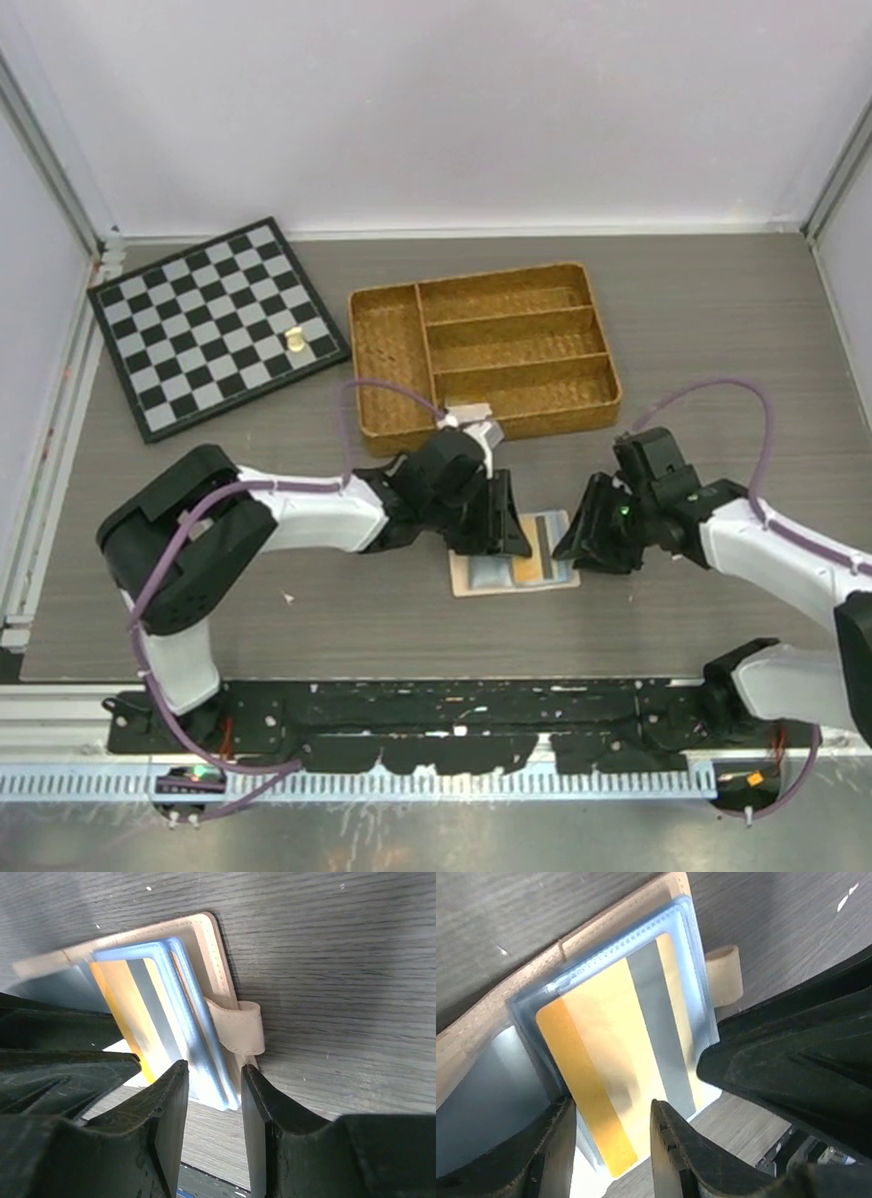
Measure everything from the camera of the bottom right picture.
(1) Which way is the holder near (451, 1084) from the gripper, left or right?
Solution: left
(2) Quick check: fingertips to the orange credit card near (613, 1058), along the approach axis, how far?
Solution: 0.5in
